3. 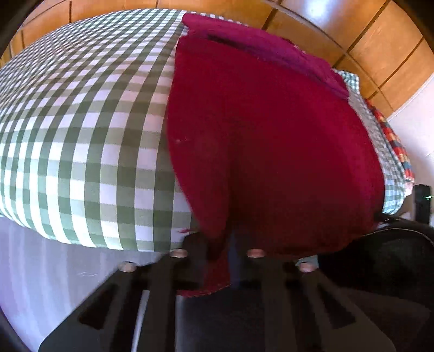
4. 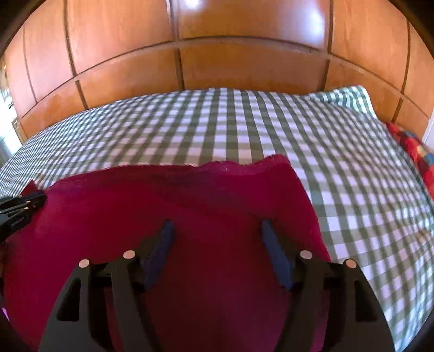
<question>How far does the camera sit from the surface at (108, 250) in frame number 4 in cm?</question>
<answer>11.5 cm</answer>
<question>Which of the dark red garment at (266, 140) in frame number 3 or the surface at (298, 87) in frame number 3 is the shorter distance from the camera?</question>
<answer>The dark red garment at (266, 140) in frame number 3</answer>
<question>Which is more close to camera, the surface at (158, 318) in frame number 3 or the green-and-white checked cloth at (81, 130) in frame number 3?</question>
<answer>The surface at (158, 318) in frame number 3</answer>
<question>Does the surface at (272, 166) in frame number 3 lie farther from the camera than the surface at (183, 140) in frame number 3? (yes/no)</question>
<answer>Yes</answer>
